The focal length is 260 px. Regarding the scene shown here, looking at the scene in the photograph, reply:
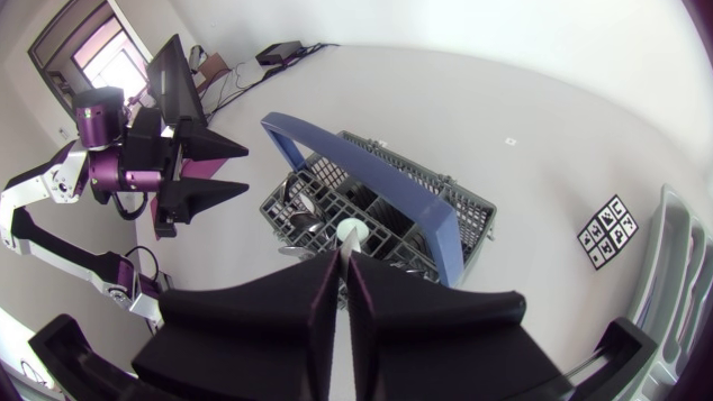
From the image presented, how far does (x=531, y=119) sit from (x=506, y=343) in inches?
19.05

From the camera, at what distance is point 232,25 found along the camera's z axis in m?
1.18

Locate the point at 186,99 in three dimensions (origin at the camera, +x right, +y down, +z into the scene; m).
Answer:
(-0.649, -0.381, 0.763)

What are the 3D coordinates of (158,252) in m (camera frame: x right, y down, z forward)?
(-0.519, 0.145, 0.516)

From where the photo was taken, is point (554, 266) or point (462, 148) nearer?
point (554, 266)

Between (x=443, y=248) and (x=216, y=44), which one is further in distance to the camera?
(x=216, y=44)

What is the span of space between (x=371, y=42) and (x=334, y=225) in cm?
74.7

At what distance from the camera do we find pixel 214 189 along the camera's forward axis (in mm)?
233

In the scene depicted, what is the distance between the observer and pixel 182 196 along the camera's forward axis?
208 mm

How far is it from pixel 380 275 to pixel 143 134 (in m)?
0.24

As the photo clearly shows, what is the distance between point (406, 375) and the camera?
0.03 metres

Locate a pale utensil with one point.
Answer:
(354, 233)

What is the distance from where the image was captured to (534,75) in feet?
1.44

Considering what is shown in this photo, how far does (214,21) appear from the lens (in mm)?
1271

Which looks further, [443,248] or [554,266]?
[554,266]

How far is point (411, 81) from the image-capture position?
552 millimetres

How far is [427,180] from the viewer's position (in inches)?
9.76

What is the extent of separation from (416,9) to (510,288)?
67.8cm
